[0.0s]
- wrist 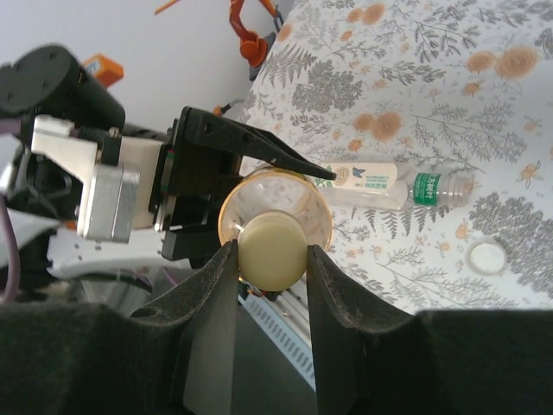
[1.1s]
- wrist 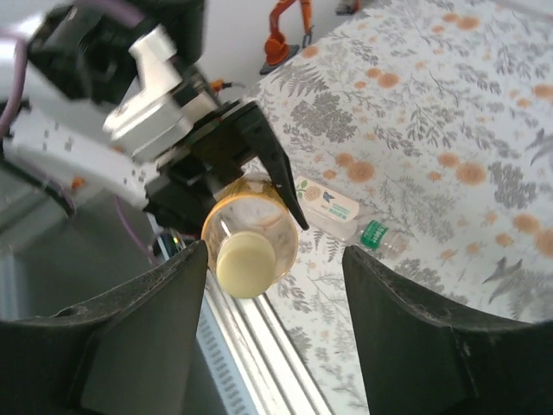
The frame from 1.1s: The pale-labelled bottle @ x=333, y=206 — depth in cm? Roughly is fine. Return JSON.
{"value_cm": 52}
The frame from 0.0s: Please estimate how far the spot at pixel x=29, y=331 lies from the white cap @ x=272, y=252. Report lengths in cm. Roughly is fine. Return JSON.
{"value_cm": 10}
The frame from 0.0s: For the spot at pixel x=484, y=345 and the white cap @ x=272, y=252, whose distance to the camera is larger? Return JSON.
{"value": "white cap @ x=272, y=252"}
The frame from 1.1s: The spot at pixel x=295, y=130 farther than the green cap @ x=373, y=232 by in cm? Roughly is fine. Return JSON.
{"value_cm": 20}
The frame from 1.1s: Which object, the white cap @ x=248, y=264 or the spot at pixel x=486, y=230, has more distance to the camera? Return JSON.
{"value": "spot at pixel x=486, y=230"}
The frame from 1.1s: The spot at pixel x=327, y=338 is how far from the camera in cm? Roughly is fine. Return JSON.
{"value_cm": 49}
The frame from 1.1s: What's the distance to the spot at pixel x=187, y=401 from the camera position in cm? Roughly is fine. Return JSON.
{"value_cm": 51}
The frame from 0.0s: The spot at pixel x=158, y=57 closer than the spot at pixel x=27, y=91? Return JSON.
{"value": false}
